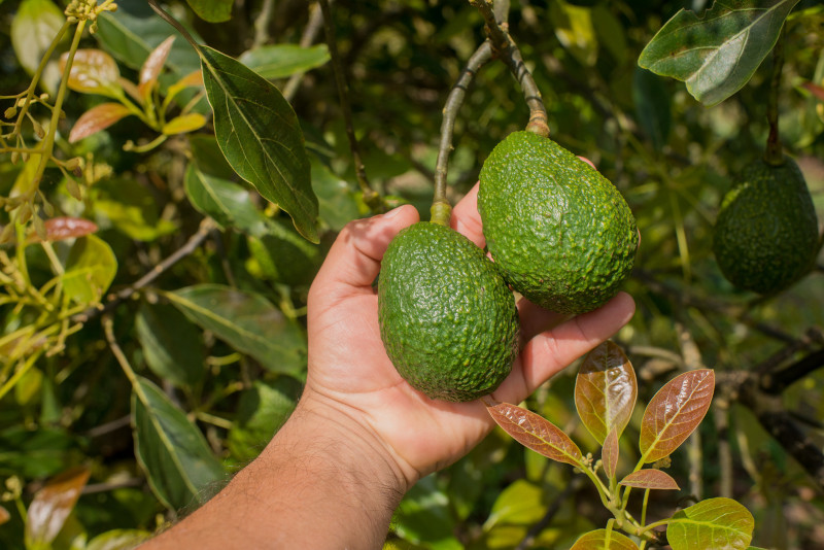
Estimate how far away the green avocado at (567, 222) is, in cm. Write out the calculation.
Edges: (553, 140), (553, 311)
Physical span: about 8.2 cm
Span in the image = 311 - 140 = 171 px
Focal length: about 1070 px
Depth = focal length * physical span / span in the image = 1070 * 8.2 / 171 = 51.3 cm
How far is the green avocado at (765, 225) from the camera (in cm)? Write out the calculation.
Edges: (763, 159), (763, 294)
Physical span: about 7.3 cm
Span in the image = 294 - 159 = 135 px
Depth = focal length * physical span / span in the image = 1070 * 7.3 / 135 = 57.9 cm
